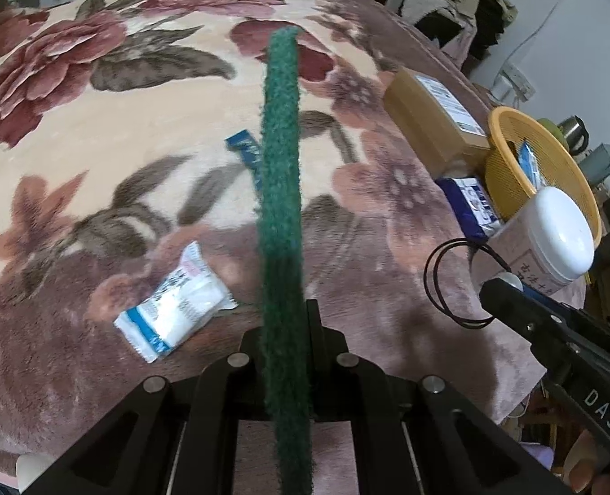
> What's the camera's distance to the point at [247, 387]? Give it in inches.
Roughly 2.9 in from the viewpoint.
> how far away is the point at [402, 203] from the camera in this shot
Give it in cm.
Around 30.3 cm.
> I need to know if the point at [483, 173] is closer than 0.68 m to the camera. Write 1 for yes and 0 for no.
1
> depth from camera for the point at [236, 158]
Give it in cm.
About 28.3 cm from the camera.
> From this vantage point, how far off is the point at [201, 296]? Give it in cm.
Depth: 21.0 cm.
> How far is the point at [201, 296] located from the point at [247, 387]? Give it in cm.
About 15.1 cm apart.
